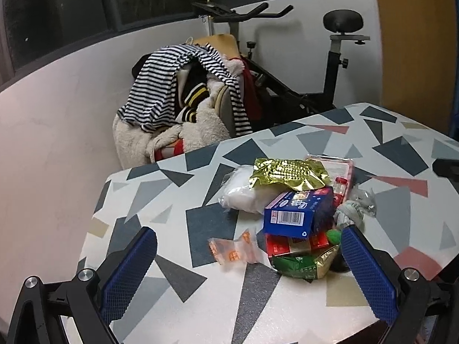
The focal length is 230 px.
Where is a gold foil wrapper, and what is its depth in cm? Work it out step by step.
Location: (291, 171)
Edges: (252, 174), (329, 175)
Apparent span = √((329 − 252)² + (175 − 174)²) = 77 px
Actual span ≈ 13.1 cm
Distance from the camera = focal length × actual span / apparent span = 230 × 13.1 / 77 = 39.1 cm
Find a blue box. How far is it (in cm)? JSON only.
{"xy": [300, 216], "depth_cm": 28.7}
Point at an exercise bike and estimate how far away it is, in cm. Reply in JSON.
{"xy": [333, 65], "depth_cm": 100.0}
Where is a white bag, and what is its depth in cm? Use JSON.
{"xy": [243, 192], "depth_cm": 38.1}
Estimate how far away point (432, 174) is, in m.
0.37
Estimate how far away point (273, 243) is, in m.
0.32
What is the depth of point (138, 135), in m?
0.91
